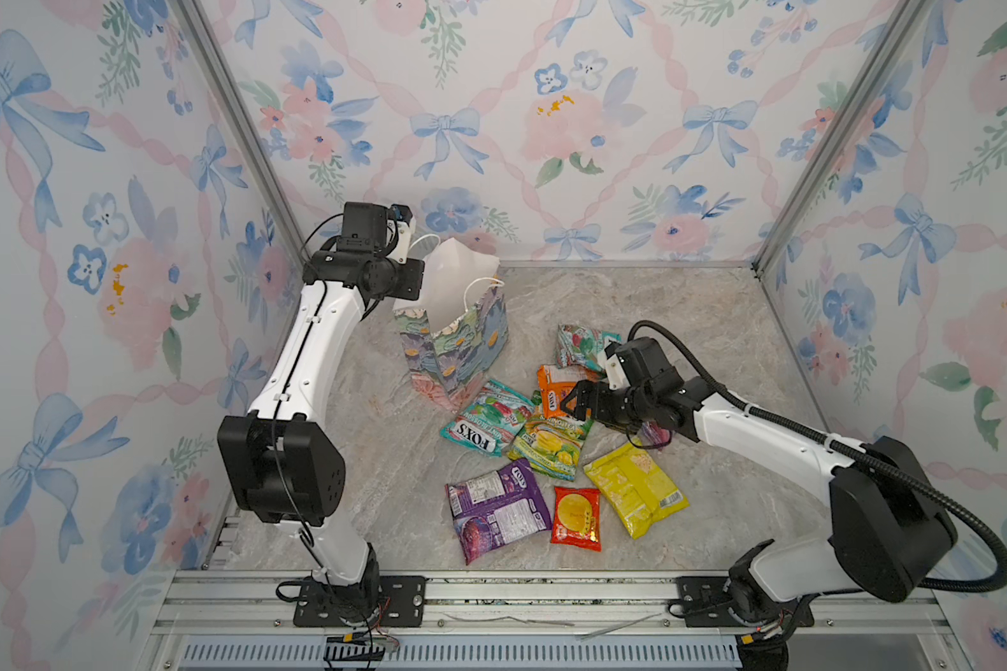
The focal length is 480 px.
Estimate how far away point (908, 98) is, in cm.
81.7
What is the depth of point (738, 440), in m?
0.57
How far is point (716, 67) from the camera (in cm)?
89.3
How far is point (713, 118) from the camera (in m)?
0.97
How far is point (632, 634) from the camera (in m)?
0.73
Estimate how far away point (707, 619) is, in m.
0.73
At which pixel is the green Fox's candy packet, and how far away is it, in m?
(492, 423), 0.914 m
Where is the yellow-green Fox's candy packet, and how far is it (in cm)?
(551, 447), 88.8 cm
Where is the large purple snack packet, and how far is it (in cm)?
(494, 509), 82.0 cm
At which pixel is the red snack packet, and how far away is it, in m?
(576, 511), 0.835 m
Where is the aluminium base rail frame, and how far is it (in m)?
(476, 620), 0.741 m
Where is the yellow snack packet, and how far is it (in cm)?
(644, 493), 83.9 cm
